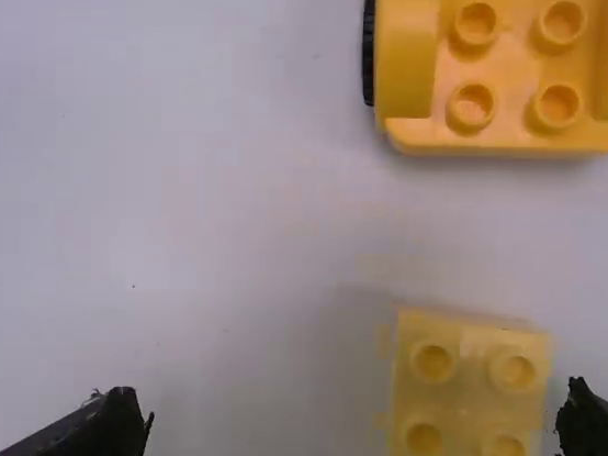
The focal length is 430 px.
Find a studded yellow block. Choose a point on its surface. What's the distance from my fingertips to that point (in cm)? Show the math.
Where the fingertips would meet: at (348, 413), depth ≈ 9.5 cm
Studded yellow block: at (465, 412), depth ≈ 8.9 cm
Forward = object depth − fingertip depth = 8.9 − 9.5 = -0.6 cm
Right of the fingertips ≈ 2.4 cm
Down from the fingertips ≈ -0.2 cm
Straight-line distance = √(forward² + right² + down²) = √((-0.6)² + 2.4² + (-0.2)²) = 2.5 cm
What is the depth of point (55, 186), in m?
0.12
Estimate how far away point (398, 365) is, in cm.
9.0
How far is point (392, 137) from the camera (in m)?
0.09
